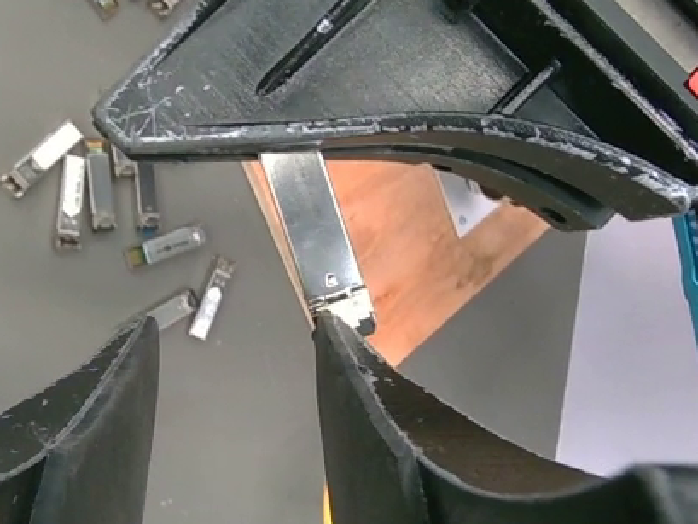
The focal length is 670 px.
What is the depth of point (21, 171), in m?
0.383
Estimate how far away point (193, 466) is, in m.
0.453
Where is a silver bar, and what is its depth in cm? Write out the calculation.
Location: (67, 137)
Endpoints: (8, 189), (74, 127)
Size in pixels = sqrt((74 - 8)^2 + (189 - 127)^2) = 91 px
Real size: about 5.3 cm
Depth = focal length * real size / size in pixels = 670 * 5.3 / 91 = 39.0 cm
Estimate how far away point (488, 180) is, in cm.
16.7
